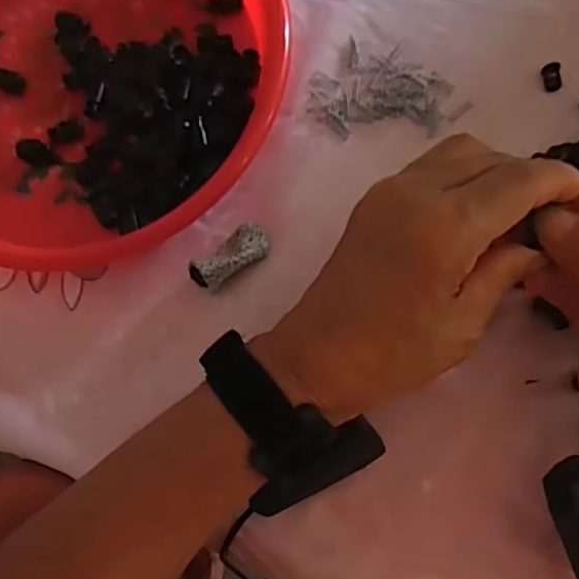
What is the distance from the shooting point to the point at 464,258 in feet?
0.761

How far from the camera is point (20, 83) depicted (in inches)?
16.54

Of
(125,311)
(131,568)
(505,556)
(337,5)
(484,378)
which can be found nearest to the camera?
(131,568)

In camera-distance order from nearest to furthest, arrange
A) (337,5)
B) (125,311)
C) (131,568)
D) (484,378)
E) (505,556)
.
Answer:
(131,568) → (505,556) → (484,378) → (125,311) → (337,5)

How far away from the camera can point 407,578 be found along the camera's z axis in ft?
0.964

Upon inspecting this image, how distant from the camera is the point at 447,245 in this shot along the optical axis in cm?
22.9

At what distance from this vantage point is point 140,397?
34.4 centimetres

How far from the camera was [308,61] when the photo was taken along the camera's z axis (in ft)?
1.332

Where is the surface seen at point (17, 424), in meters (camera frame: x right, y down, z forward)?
(-0.157, 0.080, 0.340)

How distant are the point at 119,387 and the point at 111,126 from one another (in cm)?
15.9

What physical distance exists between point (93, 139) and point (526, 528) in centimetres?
33.6

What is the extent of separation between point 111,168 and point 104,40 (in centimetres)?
8.2

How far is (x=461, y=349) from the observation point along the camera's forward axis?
25.3cm

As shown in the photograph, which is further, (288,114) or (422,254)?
(288,114)

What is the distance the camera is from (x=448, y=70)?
1.299 feet

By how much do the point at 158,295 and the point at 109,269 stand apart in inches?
1.36

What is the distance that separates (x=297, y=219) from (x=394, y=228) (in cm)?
14.2

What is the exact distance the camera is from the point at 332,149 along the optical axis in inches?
15.17

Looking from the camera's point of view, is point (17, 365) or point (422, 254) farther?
point (17, 365)

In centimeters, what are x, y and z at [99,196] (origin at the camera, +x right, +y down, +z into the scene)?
(-11.4, -5.0, 38.7)

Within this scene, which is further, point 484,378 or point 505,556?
point 484,378

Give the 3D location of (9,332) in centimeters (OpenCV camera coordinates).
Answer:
(-16.8, 2.9, 36.7)

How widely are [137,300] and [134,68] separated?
5.50 inches
